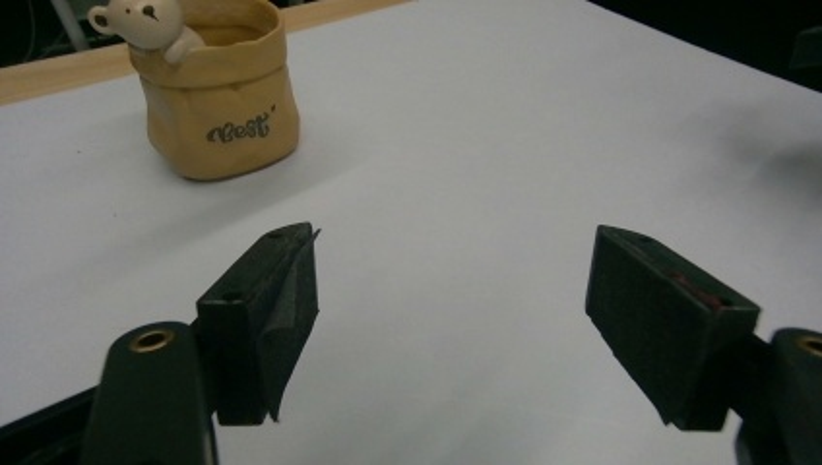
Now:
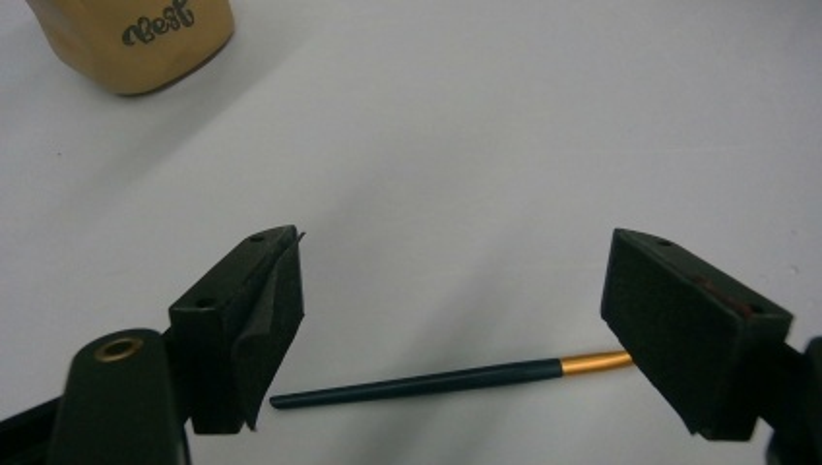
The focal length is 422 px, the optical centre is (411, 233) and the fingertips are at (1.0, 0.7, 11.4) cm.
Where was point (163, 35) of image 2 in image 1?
[240, 139]
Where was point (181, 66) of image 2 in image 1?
[245, 166]
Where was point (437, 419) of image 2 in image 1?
out of view
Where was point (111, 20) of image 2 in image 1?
[204, 120]
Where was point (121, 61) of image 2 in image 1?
[198, 151]
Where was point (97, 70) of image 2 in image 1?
[176, 154]
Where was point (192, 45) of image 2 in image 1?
[260, 151]
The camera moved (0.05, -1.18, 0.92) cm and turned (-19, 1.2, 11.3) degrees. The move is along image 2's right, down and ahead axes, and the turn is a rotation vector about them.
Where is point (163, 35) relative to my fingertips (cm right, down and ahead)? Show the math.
In image 1: (240, 139)
Lens distortion: small, but there's too little parallax to triangulate reliably
Depth by eye ≈ 19.4 cm
Right of the camera = (x − centre x) × depth / focal length = (163 − 411) × 19.4 / 422 = -11.4 cm
Down from the camera = (y − centre y) × depth / focal length = (35 − 233) × 19.4 / 422 = -9.1 cm
From the fingertips = (right, down, depth) − fingertips = (-11.4, -9.1, 19.4) − (1.0, 0.7, 11.4) = (-12.4, -9.8, 8.0) cm
Would closing now pinch that exact spot? no
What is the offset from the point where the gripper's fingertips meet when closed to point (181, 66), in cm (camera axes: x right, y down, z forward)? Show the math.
In image 1: (245, 166)
Lens distortion: small, but there's too little parallax to triangulate reliably
Depth by eye ≈ 21.1 cm
Right of the camera = (x − centre x) × depth / focal length = (181 − 411) × 21.1 / 422 = -11.5 cm
Down from the camera = (y − centre y) × depth / focal length = (66 − 233) × 21.1 / 422 = -8.4 cm
From the fingertips = (right, down, depth) − fingertips = (-11.5, -8.4, 21.1) − (1.0, 0.7, 11.4) = (-12.5, -9.1, 9.7) cm
Would closing now pinch that exact spot? no
